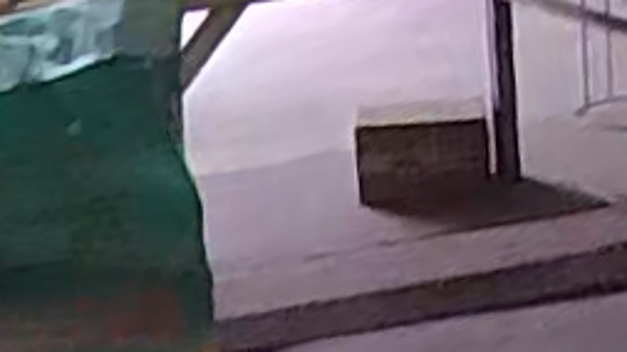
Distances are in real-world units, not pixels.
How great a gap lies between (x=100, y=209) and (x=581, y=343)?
80.5cm

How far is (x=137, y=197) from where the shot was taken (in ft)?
5.748

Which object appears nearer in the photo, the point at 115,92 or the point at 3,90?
the point at 3,90

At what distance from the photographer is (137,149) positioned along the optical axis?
5.753 ft

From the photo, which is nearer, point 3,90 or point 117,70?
point 3,90

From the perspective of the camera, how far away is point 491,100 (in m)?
2.929

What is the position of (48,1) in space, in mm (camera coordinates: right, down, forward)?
(-324, -213, 1683)

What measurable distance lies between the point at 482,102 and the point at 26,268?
145.0 cm

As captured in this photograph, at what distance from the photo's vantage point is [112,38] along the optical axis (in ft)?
5.583

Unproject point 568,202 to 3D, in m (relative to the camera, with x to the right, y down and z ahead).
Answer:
(0.524, 0.054, 2.875)

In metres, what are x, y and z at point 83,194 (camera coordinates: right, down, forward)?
(-0.287, 0.023, 1.710)

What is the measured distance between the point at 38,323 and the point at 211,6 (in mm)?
473

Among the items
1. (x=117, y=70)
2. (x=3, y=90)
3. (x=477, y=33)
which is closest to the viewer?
(x=3, y=90)

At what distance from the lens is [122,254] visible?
1740 mm

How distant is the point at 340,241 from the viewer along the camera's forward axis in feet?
8.455

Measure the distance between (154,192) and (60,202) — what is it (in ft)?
0.421

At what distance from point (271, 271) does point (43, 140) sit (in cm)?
88.6

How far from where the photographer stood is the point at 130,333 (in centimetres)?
175.4

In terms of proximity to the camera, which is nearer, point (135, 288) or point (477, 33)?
point (135, 288)

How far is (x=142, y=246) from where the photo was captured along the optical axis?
175.0 centimetres

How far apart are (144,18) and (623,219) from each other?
134.7cm

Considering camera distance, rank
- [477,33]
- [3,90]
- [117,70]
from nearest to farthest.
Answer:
[3,90], [117,70], [477,33]

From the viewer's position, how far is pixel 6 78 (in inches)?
61.50
